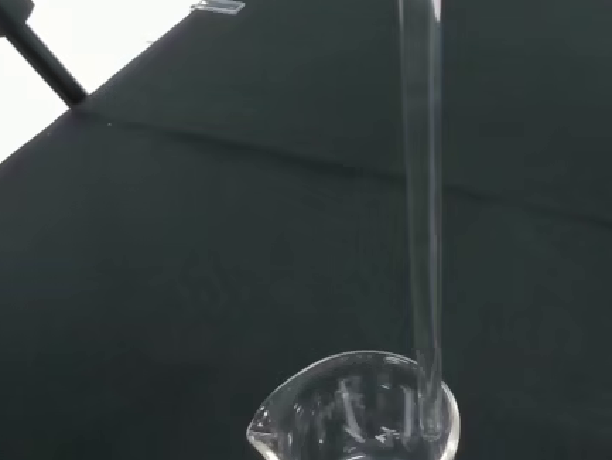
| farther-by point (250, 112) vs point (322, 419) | 0.317 m |
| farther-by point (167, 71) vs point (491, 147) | 0.136 m |
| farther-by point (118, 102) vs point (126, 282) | 0.165 m |
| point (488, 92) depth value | 0.641 m |
